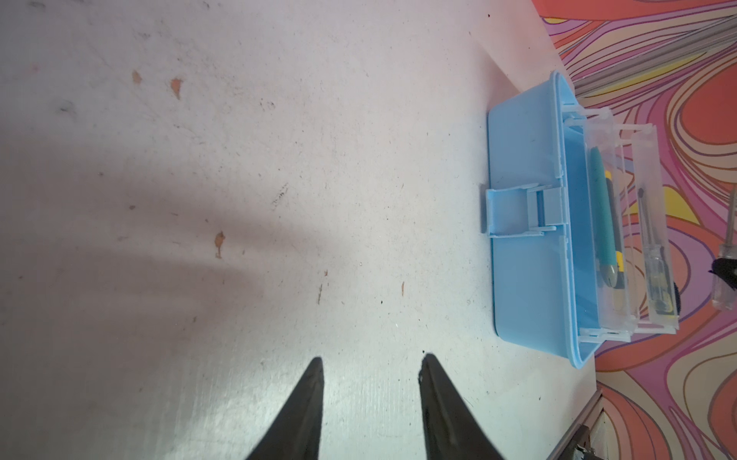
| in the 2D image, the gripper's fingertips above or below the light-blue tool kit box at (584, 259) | below |
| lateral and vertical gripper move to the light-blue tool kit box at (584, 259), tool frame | 0.255 metres right, 0.082 metres down |
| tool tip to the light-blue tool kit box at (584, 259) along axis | 0.190 metres |
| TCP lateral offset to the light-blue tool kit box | 0.255 metres right |
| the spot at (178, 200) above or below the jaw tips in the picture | above |
